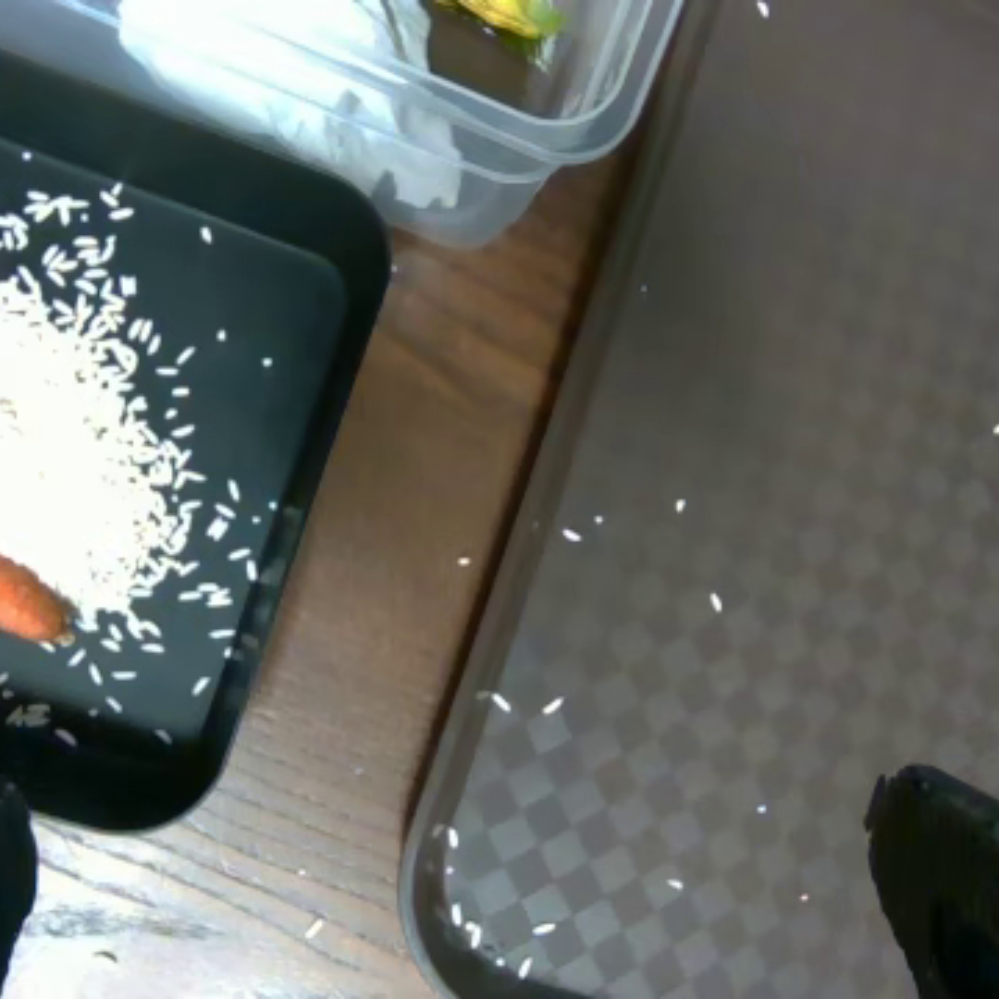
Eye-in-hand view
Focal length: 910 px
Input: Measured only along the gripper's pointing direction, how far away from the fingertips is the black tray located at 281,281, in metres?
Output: 0.217 metres
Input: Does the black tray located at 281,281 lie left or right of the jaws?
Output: left
